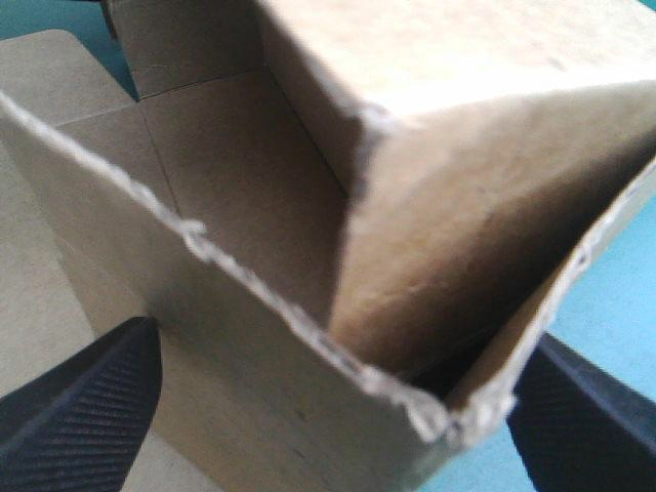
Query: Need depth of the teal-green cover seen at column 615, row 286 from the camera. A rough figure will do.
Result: In camera coordinates, the teal-green cover seen at column 615, row 286 has a depth of 281 millimetres.
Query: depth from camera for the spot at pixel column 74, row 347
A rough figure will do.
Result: Along the camera's viewing axis, the spot at pixel column 74, row 347 is 257 millimetres out.
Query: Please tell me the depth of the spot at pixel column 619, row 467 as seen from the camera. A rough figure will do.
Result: The spot at pixel column 619, row 467 is at a depth of 77 millimetres.
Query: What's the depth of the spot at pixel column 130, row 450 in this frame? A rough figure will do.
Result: The depth of the spot at pixel column 130, row 450 is 107 millimetres.
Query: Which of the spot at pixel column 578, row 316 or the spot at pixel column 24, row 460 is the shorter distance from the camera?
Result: When the spot at pixel column 578, row 316 and the spot at pixel column 24, row 460 are compared by distance to the camera, the closer is the spot at pixel column 24, row 460.
